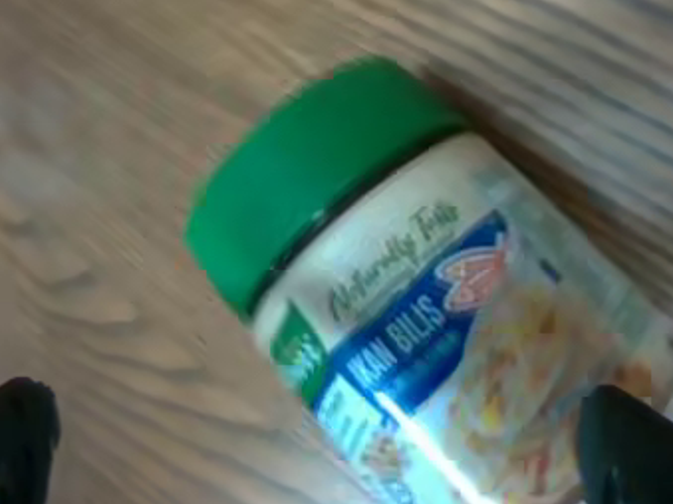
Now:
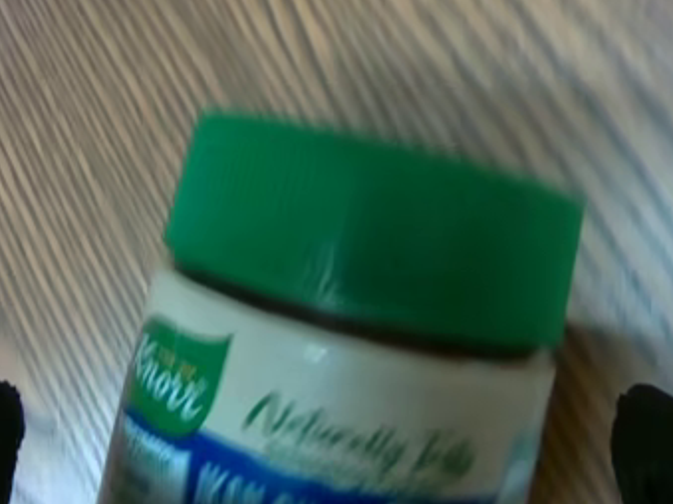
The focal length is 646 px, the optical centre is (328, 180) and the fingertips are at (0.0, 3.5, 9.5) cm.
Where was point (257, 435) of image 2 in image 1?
[346, 320]
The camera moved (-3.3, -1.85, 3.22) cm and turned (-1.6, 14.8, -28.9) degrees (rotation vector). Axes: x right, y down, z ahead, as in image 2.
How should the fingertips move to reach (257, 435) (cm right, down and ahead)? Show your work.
Same point in image 1: (346, 320)
Lens distortion: small
Without the rotation = (346, 320) rotated by (1.6, -14.8, 28.9) degrees = (115, 256)
Parallax in y = 256 − 435 = -179 px
Pixels from centre = 256 − 180 = 76 px
Depth = (focal length × move down − pixels from centre × move ahead) / parallax = (646 × (-1.85) − 76 × 3.22) / (-179) = (-1195.1 − 244.72) / (-179) = -1439.82 / (-179) = 8.0 cm
Right of the camera = (x − centre x) × depth / focal length = (257 − 328) × 8.0 / 646 = -0.9 cm
Down from the camera = (y − centre y) × depth / focal length = (435 − 180) × 8.0 / 646 = 3.2 cm
Offset = (right, down, depth) − fingertips = (-0.9, 3.2, 8.0) − (0.0, 3.5, 9.5) = (-0.9, -0.3, -1.5) cm
Between the fingers? yes
